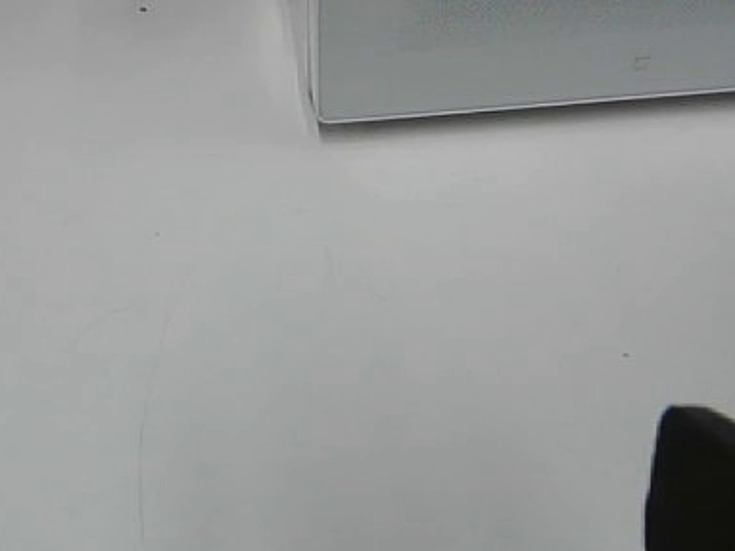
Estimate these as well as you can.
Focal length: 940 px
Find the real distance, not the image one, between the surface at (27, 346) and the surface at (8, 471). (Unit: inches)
It's about 2.6 in.

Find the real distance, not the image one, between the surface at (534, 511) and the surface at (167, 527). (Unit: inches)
It's about 5.8 in.

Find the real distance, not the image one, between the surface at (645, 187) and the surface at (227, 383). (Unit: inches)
It's about 9.6 in.

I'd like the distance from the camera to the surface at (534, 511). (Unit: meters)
I'd estimate 0.390 m.

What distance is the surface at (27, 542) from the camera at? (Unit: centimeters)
About 37.4 cm from the camera.

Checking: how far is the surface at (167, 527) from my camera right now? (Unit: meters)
It's 0.380 m away.

